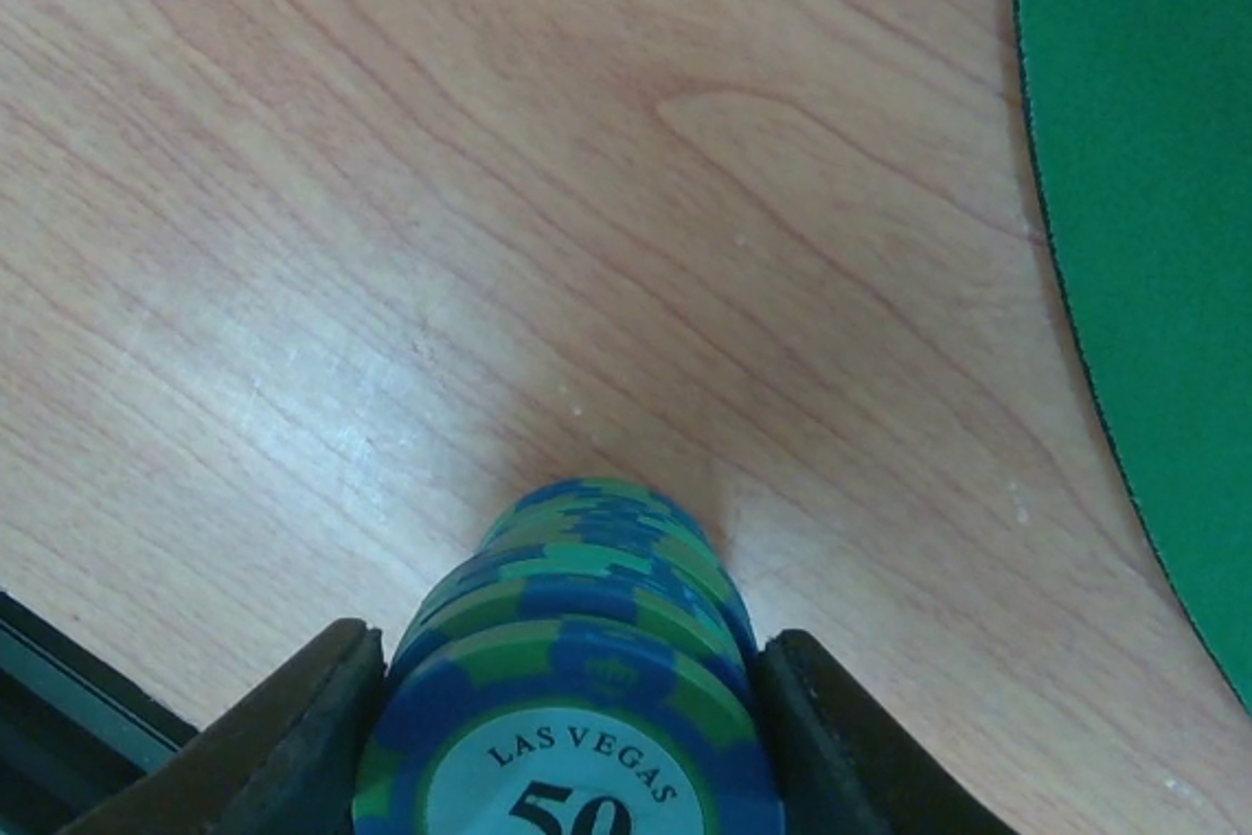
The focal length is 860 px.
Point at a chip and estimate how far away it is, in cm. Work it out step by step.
Pixel: (553, 757)
Opposite edges: (365, 758), (764, 758)
Size in pixels = 764 - 365 = 399 px
Physical size: about 3.6 cm
Depth = focal length * physical size / size in pixels = 860 * 3.6 / 399 = 7.8 cm
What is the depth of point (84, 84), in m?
0.122
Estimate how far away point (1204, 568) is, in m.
0.122
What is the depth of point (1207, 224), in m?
0.112
